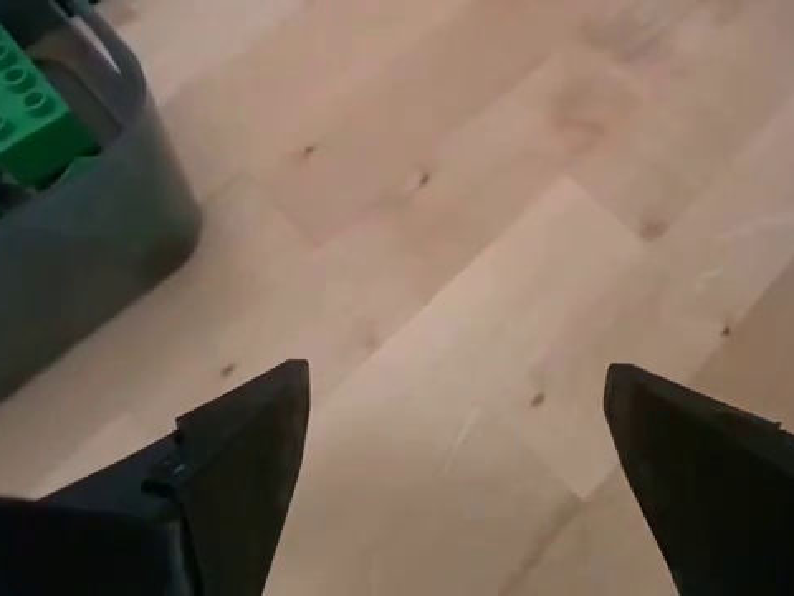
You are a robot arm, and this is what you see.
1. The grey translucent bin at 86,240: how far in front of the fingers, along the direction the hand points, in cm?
5.7 centimetres along the approach axis.
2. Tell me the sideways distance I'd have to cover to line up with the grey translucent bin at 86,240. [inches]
I'd say 4.2 inches to the left.
